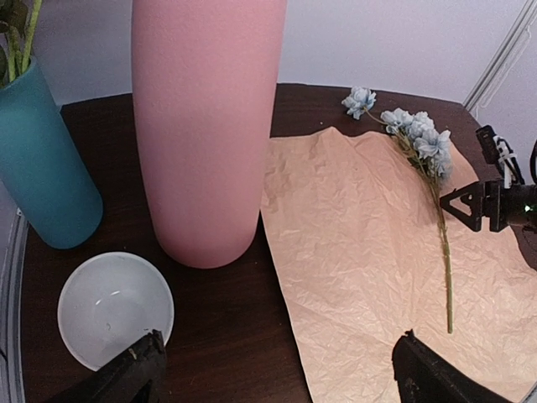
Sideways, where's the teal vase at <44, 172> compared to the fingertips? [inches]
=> left: 8.4 in
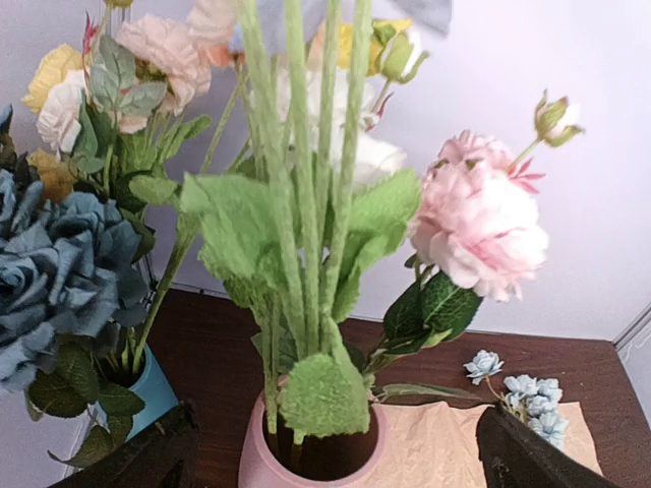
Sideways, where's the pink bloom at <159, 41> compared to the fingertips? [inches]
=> left: 4.1 in
